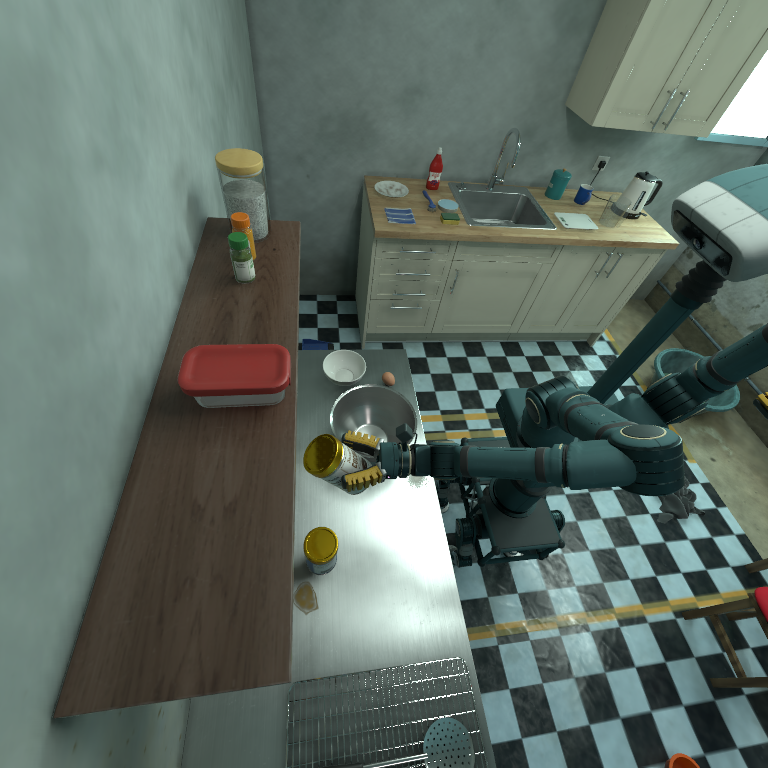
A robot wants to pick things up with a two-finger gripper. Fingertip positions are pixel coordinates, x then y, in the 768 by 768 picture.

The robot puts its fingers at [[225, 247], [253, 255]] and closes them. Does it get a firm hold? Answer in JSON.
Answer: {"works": true}

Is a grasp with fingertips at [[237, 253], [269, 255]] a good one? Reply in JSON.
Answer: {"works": false, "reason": "finger_hits_object"}

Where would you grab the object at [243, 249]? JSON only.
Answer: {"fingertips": [[225, 252], [255, 249]]}

